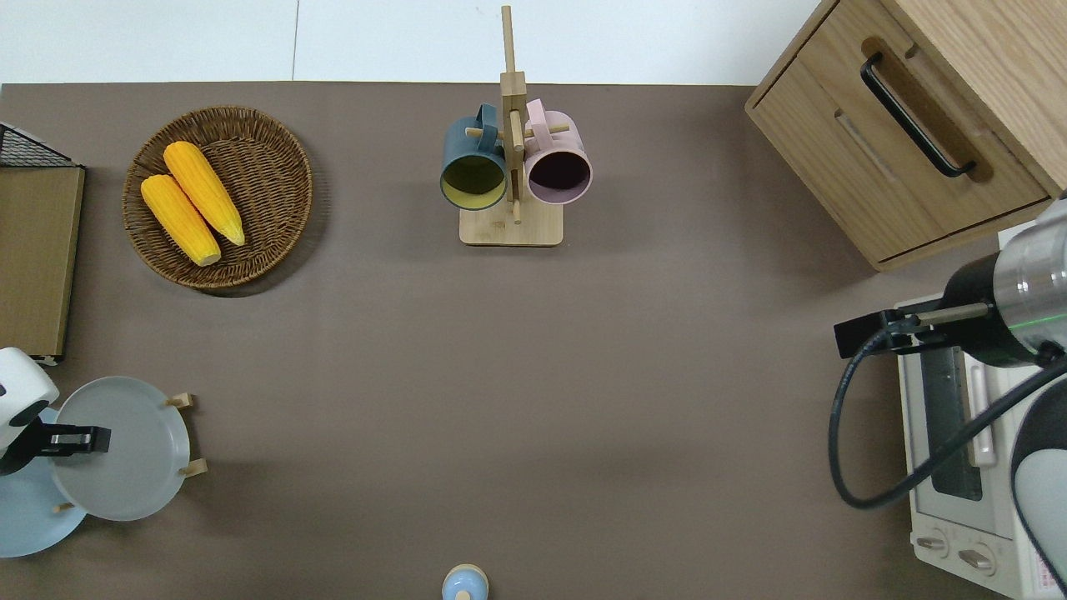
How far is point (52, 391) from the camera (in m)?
0.544
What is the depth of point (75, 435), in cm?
61.8
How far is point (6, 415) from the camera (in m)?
0.521
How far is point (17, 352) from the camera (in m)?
0.547
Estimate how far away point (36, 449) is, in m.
0.585
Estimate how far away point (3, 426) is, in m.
0.519
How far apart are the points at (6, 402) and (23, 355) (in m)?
0.048
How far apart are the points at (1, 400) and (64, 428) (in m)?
0.134
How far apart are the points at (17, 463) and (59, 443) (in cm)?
4.2
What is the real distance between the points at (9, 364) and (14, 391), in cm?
2.8
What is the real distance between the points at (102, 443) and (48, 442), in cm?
6.6
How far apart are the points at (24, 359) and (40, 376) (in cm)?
2.2
